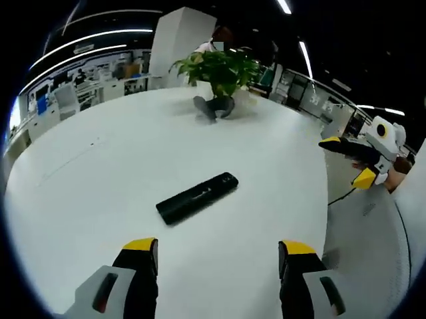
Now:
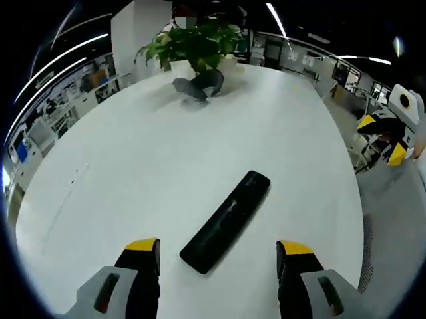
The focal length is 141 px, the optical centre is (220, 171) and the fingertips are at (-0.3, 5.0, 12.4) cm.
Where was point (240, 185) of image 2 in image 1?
[216, 178]
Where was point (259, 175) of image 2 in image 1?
[232, 176]
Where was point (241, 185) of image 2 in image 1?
[216, 179]
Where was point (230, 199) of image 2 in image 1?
[204, 184]
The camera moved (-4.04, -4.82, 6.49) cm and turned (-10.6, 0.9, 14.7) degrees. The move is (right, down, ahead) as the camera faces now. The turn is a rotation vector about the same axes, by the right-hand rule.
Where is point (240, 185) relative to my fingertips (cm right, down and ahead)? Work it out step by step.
Match in image 1: (216, 178)
Lens distortion: small
Corrected for the turn = (216, 178) rotated by (10.6, -0.9, -14.7) degrees = (212, 153)
Disparity in y = 153 − 185 = -32 px
Pixels from centre = 153 − 171 = -18 px
Depth = (focal length × move down − pixels from centre × move ahead) ÷ disparity = (141 × (-4.82) − (-18) × 6.49) ÷ (-32) = (-679.62 − (-116.82)) ÷ (-32) = -562.8 ÷ (-32) = 17.6 cm
Right of the camera = (x − centre x) × depth ÷ focal length = (240 − 220) × 17.6 ÷ 141 = 2.5 cm
Down from the camera = (y − centre y) × depth ÷ focal length = (185 − 171) × 17.6 ÷ 141 = 1.7 cm
Offset = (right, down, depth) − fingertips = (2.5, 1.7, 17.6) − (-0.3, 5.0, 12.4) = (2.8, -3.3, 5.2) cm
Between the fingers? no
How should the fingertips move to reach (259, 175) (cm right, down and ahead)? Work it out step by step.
Match in image 1: (232, 176)
Lens distortion: small
Corrected for the turn = (232, 176) rotated by (10.6, -0.9, -14.7) degrees = (227, 147)
Disparity in x = 227 − 259 = -32 px
Pixels from centre = 227 − 220 = 7 px
Depth = (focal length × move right − pixels from centre × move ahead) ÷ disparity = (141 × (-4.04) − 7 × 6.49) ÷ (-32) = (-569.64 − 45.43) ÷ (-32) = -615.07 ÷ (-32) = 19.2 cm
Right of the camera ≈ 5.5 cm
Down from the camera ≈ 0.6 cm
Offset = (right, down, depth) − fingertips = (5.5, 0.6, 19.2) − (-0.3, 5.0, 12.4) = (5.8, -4.4, 6.8) cm
Between the fingers? no
